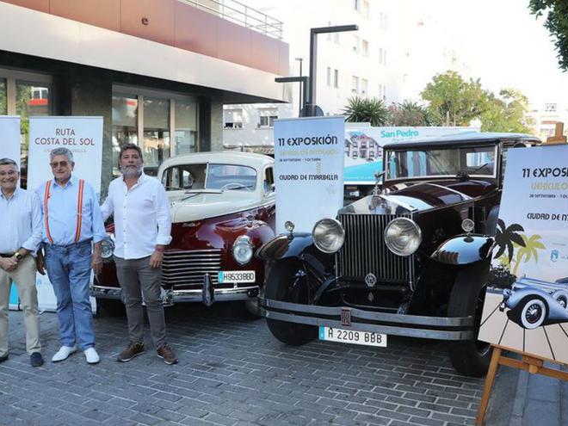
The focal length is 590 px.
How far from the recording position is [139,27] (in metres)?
11.3

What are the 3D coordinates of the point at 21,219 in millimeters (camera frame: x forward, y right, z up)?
(4982, -2255, -52)

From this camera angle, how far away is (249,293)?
586 cm

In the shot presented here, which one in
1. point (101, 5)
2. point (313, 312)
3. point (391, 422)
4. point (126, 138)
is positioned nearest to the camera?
point (391, 422)

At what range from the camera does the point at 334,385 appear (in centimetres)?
465

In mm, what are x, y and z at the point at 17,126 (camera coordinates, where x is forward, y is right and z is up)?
(6312, -2905, 948)

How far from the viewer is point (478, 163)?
634cm

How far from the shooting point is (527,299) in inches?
143

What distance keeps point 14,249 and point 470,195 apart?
439cm

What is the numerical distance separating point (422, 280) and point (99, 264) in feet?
9.04

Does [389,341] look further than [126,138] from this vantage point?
No

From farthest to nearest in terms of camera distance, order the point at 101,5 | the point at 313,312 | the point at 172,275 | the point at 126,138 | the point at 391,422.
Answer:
the point at 126,138, the point at 101,5, the point at 172,275, the point at 313,312, the point at 391,422

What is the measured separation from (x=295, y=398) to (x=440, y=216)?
2.12 metres

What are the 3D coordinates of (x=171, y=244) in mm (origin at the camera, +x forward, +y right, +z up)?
(5811, -1120, -317)

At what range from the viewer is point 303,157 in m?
6.31

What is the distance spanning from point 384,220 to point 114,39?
7.62m

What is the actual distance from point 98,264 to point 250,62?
10.7 metres

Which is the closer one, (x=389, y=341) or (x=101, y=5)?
(x=389, y=341)

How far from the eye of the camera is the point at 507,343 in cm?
368

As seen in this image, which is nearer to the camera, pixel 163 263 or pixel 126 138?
pixel 163 263

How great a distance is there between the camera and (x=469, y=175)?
20.9 ft

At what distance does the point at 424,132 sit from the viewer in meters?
19.9

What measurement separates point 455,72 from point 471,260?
4544 centimetres
